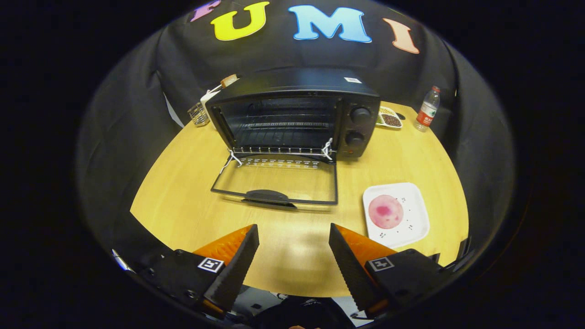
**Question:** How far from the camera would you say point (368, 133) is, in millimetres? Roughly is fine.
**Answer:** 241

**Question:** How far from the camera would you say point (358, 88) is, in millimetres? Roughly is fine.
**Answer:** 190

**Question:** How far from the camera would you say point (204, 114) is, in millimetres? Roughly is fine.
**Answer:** 521

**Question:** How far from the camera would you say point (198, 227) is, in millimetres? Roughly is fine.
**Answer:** 242

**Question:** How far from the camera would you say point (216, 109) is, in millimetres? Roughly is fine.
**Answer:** 238

